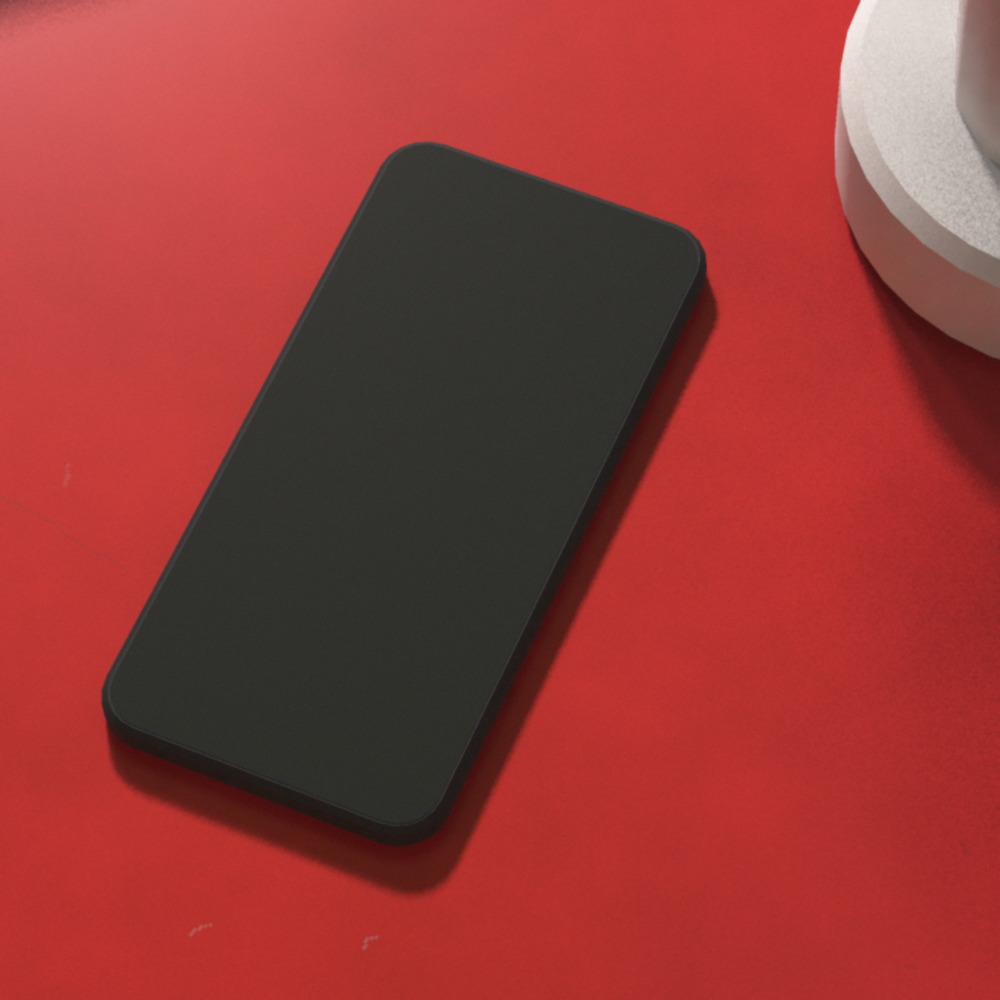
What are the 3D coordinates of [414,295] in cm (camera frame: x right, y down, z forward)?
(-1.9, -4.5, 91.0)

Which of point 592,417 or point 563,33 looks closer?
point 592,417

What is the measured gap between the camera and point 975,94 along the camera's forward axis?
2.903 feet

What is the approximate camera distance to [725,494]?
89.2 centimetres

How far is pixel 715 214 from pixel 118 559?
15.6 cm

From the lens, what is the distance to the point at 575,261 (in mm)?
913

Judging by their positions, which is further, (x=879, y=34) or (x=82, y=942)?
(x=879, y=34)

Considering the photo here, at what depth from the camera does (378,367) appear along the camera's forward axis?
0.90 metres

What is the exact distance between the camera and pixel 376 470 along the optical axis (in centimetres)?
88.8

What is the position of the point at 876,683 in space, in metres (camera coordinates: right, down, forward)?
(0.079, 0.038, 0.869)

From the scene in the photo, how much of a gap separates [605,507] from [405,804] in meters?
0.09

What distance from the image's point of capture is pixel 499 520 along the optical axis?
34.68 inches

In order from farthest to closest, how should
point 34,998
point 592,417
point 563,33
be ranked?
1. point 563,33
2. point 592,417
3. point 34,998

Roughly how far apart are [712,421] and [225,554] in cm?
11.0

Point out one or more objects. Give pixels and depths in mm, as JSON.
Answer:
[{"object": "phone", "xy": [406, 493], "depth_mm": 885}]

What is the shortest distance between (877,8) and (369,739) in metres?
0.20

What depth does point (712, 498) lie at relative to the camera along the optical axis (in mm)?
892

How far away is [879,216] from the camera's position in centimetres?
89.8
